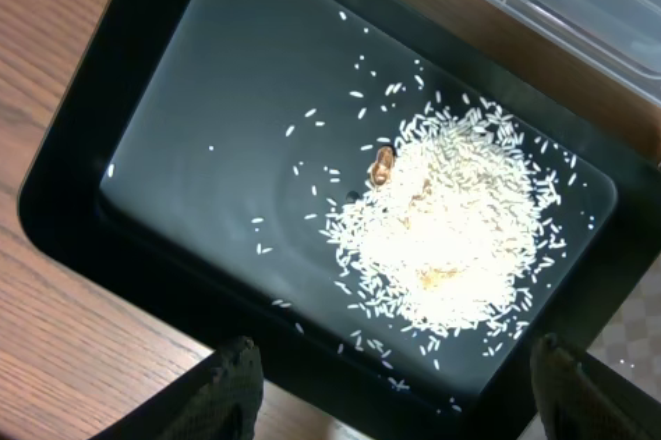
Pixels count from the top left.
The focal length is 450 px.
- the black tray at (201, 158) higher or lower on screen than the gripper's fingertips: higher
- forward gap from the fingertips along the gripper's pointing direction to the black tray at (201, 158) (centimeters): 16
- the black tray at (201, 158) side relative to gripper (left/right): left
